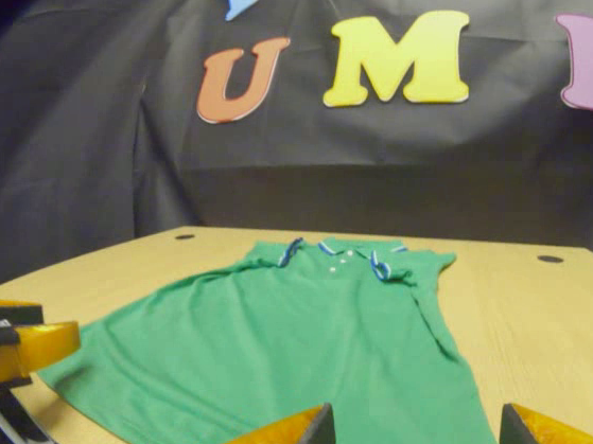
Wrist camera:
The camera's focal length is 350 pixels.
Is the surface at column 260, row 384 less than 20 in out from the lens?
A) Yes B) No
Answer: A
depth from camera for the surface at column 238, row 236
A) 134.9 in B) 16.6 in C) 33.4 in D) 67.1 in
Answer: C
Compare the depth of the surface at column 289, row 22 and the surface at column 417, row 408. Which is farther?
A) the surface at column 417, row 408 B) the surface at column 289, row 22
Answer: B
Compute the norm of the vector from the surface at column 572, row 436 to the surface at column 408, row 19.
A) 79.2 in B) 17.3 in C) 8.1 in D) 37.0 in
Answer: D
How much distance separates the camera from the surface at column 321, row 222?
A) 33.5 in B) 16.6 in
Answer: A
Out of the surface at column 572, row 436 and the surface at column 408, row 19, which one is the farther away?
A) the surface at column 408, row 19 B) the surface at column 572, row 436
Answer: A
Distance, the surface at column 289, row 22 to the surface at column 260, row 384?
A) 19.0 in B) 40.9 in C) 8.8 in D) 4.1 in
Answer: B
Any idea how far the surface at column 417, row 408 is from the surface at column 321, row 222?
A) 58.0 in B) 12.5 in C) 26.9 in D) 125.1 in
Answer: C
